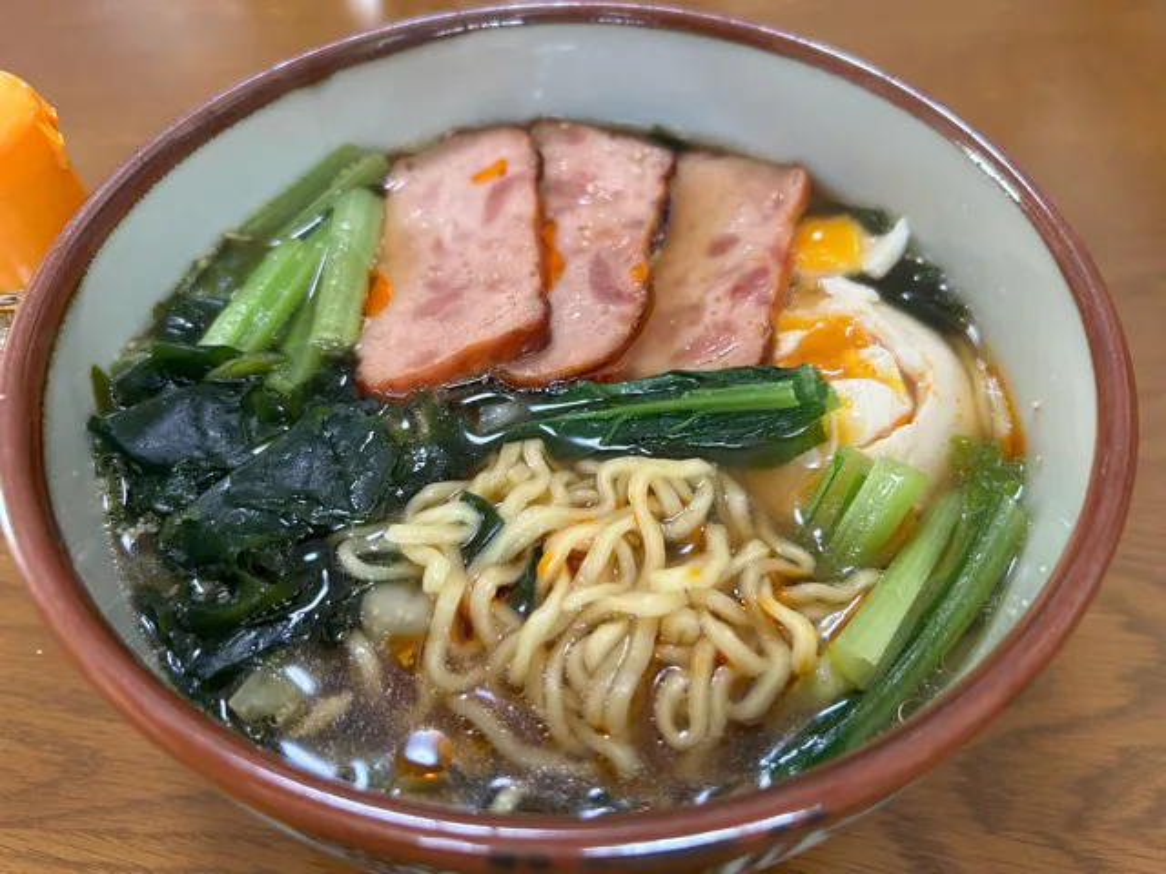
Please estimate the real-world length of the green leafy vegetable seen at column 682, row 414, taking its longest visible dimension. Reply in plain English.
=> The physical length of the green leafy vegetable seen at column 682, row 414 comes to roughly 6.2 centimetres.
what is distance of the green leafy vegetable seen at column 682, row 414 to the camera
Reply in plain English.
=> Seen from the camera, the green leafy vegetable seen at column 682, row 414 lies at a depth of 27.3 centimetres.
